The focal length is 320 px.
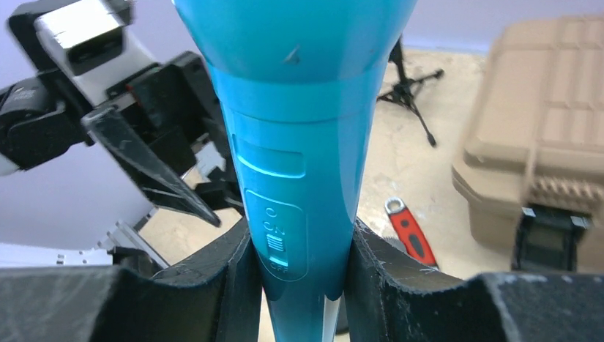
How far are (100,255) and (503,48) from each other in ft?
2.005

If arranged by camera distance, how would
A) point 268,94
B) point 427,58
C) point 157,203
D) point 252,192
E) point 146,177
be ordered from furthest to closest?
1. point 427,58
2. point 157,203
3. point 146,177
4. point 252,192
5. point 268,94

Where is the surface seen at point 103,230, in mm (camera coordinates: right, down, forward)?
(-479, 143, 765)

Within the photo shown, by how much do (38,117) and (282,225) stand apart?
1.025 ft

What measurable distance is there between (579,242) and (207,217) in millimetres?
339

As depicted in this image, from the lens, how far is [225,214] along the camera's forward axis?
672 millimetres

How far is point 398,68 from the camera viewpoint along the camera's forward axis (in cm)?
56.4

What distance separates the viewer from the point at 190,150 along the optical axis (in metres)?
0.298

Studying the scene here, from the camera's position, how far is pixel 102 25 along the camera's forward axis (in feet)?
0.671

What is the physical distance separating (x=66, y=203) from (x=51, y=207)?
0.085 ft

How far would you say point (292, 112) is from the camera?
0.190ft

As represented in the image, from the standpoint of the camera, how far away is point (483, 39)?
0.662 meters

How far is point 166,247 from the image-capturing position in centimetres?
68.4

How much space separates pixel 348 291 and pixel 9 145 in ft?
1.093

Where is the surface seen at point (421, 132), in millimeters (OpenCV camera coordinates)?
(226, -72, 599)

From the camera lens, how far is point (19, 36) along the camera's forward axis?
0.836 feet

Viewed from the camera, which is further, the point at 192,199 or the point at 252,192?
the point at 192,199

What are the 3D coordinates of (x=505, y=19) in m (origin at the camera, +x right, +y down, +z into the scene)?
(0.393, -0.292, 0.606)

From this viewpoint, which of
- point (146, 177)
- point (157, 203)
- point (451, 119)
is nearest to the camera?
point (146, 177)

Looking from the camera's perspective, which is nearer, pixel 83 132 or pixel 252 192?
pixel 252 192

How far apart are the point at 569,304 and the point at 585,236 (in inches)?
13.44

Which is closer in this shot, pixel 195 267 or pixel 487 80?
pixel 195 267

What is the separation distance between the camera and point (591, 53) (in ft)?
0.990
